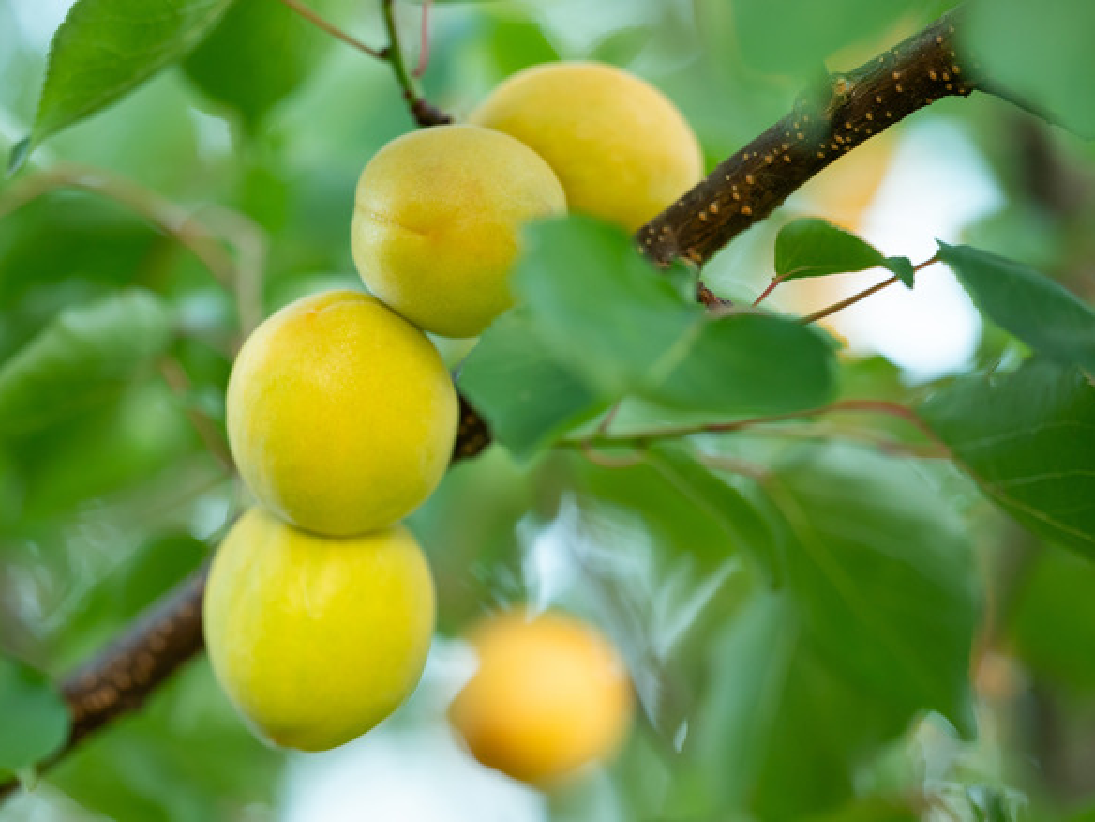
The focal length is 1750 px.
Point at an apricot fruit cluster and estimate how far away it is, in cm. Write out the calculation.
Position in the image: (396, 430)
Opposite edges: (323, 745), (531, 70)
Size in pixels = √((531 − 323)² + (745 − 70)²) = 706 px
Real size ≈ 13.6 cm
Depth = focal length × real size ÷ size in pixels = 1750 × 13.6 ÷ 706 = 33.7 cm
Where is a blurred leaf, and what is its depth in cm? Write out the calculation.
Position in the image: (659, 331)
Opposite edges: (516, 271), (827, 398)
Size in pixels = √((827 − 516)² + (398 − 271)²) = 336 px
Real size ≈ 4.9 cm
Depth = focal length × real size ÷ size in pixels = 1750 × 4.9 ÷ 336 = 25.5 cm
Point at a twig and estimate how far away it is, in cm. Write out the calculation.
Position in the image: (809, 143)
Opposite edges: (647, 256), (955, 42)
Size in pixels = √((955 − 647)² + (256 − 42)²) = 375 px
Real size ≈ 6.5 cm
Depth = focal length × real size ÷ size in pixels = 1750 × 6.5 ÷ 375 = 30.3 cm
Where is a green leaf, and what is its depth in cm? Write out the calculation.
Position in the image: (880, 575)
Opposite edges: (816, 451), (966, 729)
Size in pixels = √((966 − 816)² + (729 − 451)²) = 316 px
Real size ≈ 7.1 cm
Depth = focal length × real size ÷ size in pixels = 1750 × 7.1 ÷ 316 = 39.3 cm
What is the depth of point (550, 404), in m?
0.277
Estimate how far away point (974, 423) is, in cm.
33.3
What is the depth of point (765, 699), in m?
0.459
